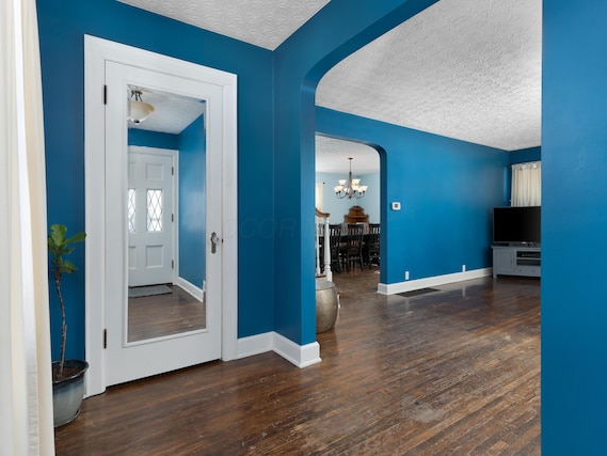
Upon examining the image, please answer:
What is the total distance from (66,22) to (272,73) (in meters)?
1.47

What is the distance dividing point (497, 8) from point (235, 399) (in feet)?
10.2

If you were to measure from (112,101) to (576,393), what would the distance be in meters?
2.76

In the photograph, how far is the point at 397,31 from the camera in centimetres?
259

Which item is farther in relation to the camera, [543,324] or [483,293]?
[483,293]

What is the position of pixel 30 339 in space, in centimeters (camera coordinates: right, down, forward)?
(-84, 34, 97)

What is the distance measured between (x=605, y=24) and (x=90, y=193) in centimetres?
254

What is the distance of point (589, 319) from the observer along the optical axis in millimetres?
1126

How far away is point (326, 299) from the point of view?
3.21 m

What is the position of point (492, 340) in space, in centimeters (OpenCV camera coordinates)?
(172, 103, 309)

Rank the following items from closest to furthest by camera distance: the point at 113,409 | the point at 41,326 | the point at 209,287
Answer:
the point at 41,326 < the point at 113,409 < the point at 209,287

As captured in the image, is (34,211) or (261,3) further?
(261,3)

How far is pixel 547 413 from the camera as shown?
1.23m

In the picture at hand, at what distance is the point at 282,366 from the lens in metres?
2.47

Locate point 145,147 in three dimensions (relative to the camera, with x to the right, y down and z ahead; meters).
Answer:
(-1.12, -0.57, 2.28)

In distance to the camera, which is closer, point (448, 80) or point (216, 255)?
point (216, 255)

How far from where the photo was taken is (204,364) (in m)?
2.47

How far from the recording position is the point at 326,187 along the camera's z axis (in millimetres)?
10521

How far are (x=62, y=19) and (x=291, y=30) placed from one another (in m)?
1.52

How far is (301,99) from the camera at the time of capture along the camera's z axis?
2513mm

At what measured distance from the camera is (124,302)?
2.16m

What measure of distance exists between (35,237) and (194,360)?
5.70 ft

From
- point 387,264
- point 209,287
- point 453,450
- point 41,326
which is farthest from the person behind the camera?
point 387,264
